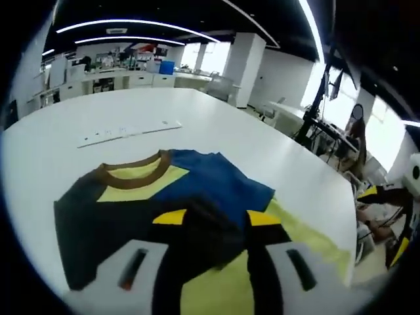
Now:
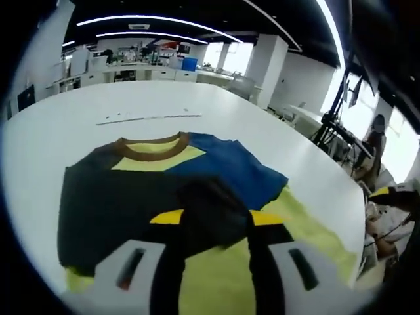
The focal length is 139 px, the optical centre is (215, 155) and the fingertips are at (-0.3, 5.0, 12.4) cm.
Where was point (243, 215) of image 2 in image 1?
[234, 235]
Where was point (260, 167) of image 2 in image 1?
[247, 181]
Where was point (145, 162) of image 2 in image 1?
[129, 190]
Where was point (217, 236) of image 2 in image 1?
[211, 258]
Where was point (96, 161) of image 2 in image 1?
[81, 194]
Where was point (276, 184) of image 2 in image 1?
[264, 197]
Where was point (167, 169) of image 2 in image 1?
[151, 196]
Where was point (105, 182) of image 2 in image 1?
[94, 216]
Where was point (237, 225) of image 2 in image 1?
[231, 243]
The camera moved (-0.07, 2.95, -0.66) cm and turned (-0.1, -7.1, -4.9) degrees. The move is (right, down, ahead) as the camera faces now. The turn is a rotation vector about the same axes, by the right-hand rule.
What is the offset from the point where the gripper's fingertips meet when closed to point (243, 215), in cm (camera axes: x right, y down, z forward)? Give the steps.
Same point in image 1: (234, 235)
Lens distortion: too large to triangulate
Estimated depth ≈ 15.9 cm
Right of the camera ≈ 3.5 cm
Down from the camera ≈ 7.5 cm
From the fingertips = (right, down, depth) - fingertips = (3.5, 7.5, 15.9) - (-0.3, 5.0, 12.4) = (3.8, 2.5, 3.5) cm
Between the fingers? no
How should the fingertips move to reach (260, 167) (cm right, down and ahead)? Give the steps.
Same point in image 1: (247, 181)
Lens distortion: small
Without the rotation = (247, 181) rotated by (0.1, 7.1, 4.9) degrees = (263, 185)
Shift in y = 185 - 167 = 18 px
Pixels from centre = 185 - 155 = 30 px
Depth = (focal length * move down - pixels from centre * move ahead) / shift = (139 * 2.95 - 30 * (-0.66)) / 18 = (410.05 - (-19.8)) / 18 = 429.85 / 18 = 23.9 cm
Right of the camera ≈ 8.1 cm
Down from the camera ≈ 2.2 cm
From the fingertips = (right, down, depth) - fingertips = (8.1, 2.2, 23.9) - (-0.3, 5.0, 12.4) = (8.4, -2.8, 11.5) cm
Between the fingers? no
